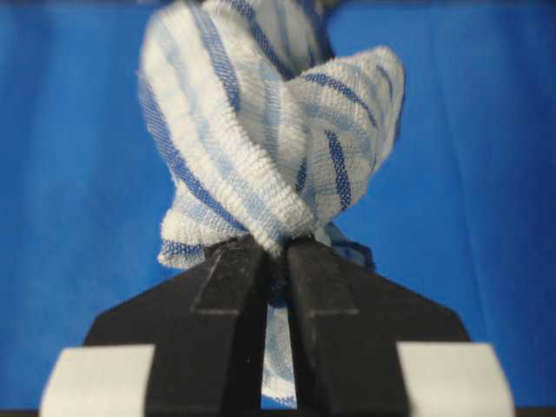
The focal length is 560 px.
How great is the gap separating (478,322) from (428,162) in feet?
0.515

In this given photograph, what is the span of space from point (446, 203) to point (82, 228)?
337mm

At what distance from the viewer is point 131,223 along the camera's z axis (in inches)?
20.38

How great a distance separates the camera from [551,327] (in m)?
0.486

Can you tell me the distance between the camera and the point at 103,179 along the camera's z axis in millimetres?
533

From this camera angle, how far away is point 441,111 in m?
0.556

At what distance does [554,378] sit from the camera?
46.9cm

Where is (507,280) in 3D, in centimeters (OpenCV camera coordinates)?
(20.8, 5.7, 50.2)

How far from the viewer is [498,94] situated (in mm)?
557

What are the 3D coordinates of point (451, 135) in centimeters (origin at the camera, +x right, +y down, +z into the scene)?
(17.2, -7.8, 55.0)

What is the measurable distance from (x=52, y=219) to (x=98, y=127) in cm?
10.1

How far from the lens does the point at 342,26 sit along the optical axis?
578mm

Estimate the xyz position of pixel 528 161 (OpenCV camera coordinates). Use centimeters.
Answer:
(24.4, -5.3, 54.2)

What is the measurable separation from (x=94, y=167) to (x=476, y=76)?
1.255 ft

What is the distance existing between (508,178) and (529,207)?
33 mm

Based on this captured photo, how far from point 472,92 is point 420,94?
51 millimetres

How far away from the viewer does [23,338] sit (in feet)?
1.553

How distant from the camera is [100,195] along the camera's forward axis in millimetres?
527
